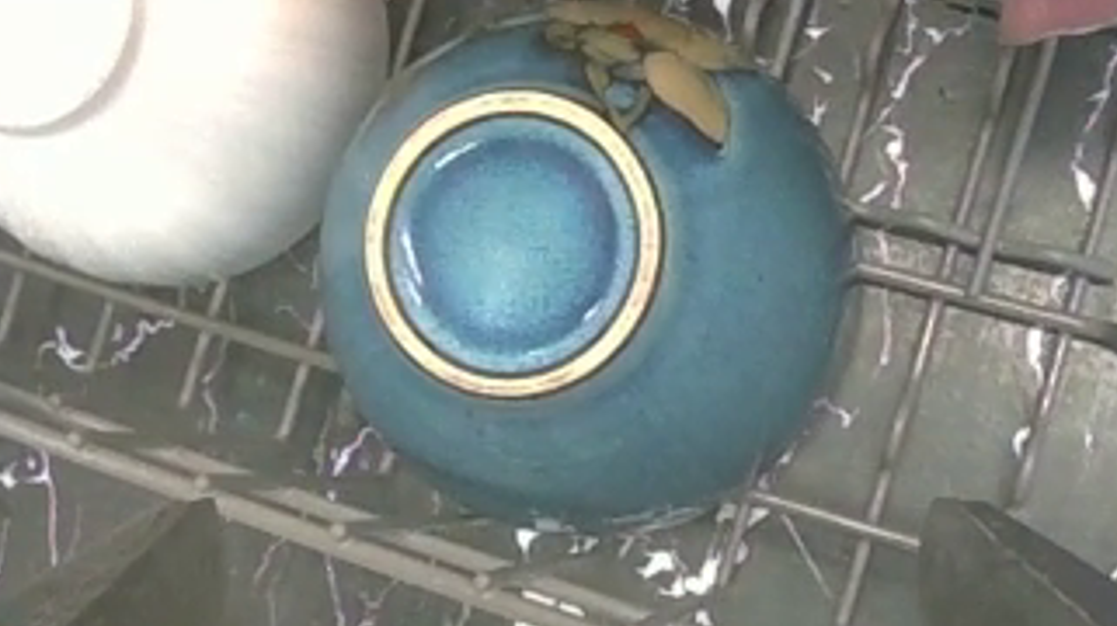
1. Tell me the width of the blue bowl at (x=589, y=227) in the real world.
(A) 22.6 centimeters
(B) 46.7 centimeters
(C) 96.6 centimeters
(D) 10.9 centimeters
D
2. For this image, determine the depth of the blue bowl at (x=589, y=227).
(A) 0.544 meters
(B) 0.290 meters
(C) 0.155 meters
B
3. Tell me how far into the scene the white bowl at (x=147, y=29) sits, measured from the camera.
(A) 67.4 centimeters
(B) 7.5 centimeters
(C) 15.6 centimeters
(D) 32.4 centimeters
D
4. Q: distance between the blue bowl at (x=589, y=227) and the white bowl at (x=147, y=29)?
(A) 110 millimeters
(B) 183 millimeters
A
